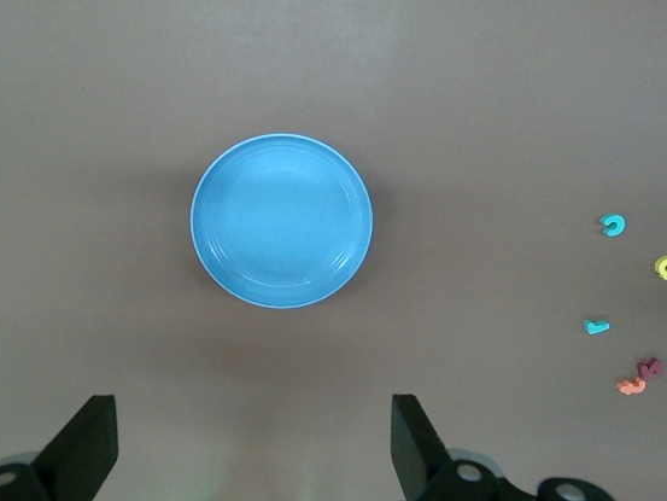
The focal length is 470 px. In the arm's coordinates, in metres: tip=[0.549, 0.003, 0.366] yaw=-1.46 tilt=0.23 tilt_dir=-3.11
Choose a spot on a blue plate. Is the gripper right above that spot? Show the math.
Blue plate: at (282, 209)
Spot straight below the gripper: (280, 180)
Error right in the picture ~ 0.001 m
Error up in the picture ~ -0.033 m
Picture right, in the arm's axes = (cos(yaw), sin(yaw)) = (cos(-1.46), sin(-1.46)) = (0.111, -0.994)
Picture up, in the arm's axes = (-sin(yaw), cos(yaw)) = (0.994, 0.111)
Move = error right * picture right + error up * picture up = 0.001 * (0.111, -0.994) + (-0.033) * (0.994, 0.111) = (-0.033, -0.005) m
Goal = tip + move = (0.549, 0.003) + (-0.033, -0.005) = (0.516, -0.002) m
Distance to move = sqrt((-0.033)**2 + (-0.005)**2) = 0.033 m
Lined up (within 0.02 m)? 0.033 >= 0.02, so no
